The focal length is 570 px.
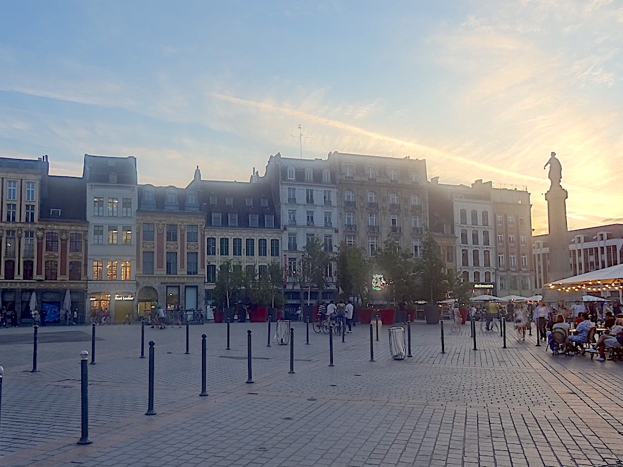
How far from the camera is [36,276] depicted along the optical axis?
182 ft

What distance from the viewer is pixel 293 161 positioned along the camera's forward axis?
70079 mm

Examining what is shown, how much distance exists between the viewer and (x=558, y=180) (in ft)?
122

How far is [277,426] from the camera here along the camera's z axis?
7.70 meters

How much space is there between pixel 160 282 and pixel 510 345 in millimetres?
45775

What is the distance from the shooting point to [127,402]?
9.65 meters

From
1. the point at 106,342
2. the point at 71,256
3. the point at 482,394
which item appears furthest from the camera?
the point at 71,256

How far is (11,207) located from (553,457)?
59039mm

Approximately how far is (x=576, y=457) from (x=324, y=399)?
449cm

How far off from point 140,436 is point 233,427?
48.8 inches

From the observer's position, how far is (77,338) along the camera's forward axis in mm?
26874

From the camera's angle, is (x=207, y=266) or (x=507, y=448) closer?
(x=507, y=448)

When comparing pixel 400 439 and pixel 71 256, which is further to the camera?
pixel 71 256

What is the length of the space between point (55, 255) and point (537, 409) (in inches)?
2201

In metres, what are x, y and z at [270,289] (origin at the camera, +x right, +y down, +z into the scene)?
(-3.90, 5.28, 53.71)

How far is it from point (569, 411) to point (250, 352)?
6.34m

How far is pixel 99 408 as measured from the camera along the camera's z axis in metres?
9.06

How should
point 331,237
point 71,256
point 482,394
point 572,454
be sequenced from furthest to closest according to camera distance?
point 331,237, point 71,256, point 482,394, point 572,454

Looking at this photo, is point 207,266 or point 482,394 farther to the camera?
point 207,266

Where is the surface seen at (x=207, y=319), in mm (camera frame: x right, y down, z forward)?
(-10758, 8838, 58030)

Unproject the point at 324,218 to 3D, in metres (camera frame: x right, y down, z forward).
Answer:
(1.61, -1.78, 70.20)

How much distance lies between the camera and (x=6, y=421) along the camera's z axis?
7.93 m

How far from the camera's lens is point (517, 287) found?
8080 centimetres
